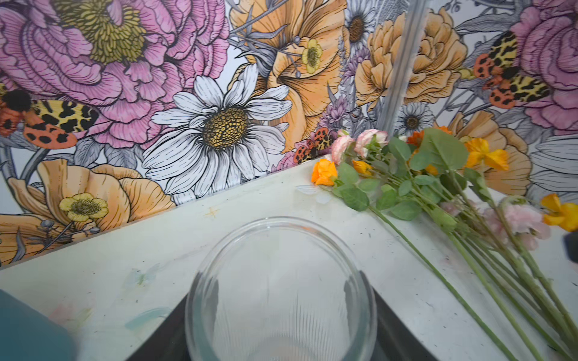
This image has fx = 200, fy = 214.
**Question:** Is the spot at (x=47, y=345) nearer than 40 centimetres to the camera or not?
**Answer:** Yes.

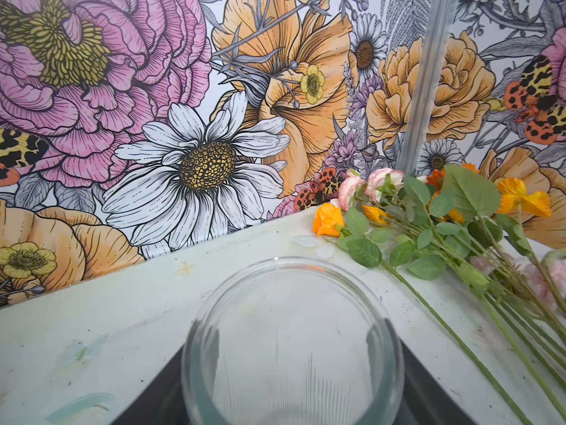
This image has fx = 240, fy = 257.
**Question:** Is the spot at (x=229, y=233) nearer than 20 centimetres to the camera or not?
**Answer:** No.

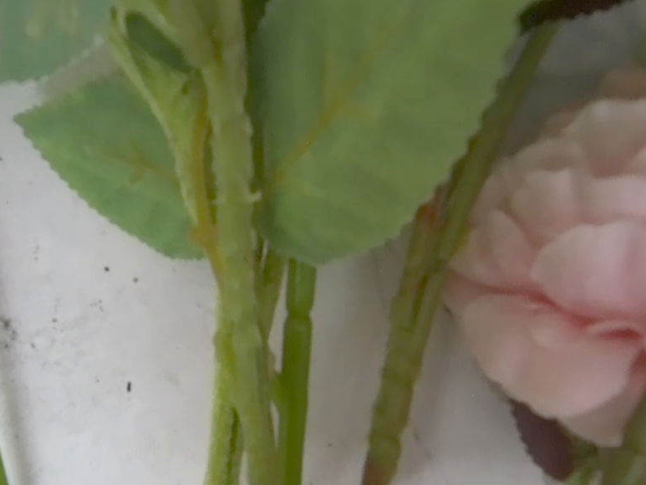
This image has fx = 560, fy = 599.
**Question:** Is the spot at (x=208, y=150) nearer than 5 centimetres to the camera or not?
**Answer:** No.

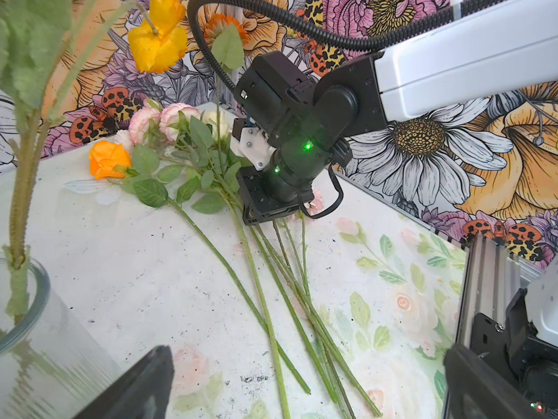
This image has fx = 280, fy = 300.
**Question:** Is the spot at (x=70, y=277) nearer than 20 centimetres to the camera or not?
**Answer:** No.

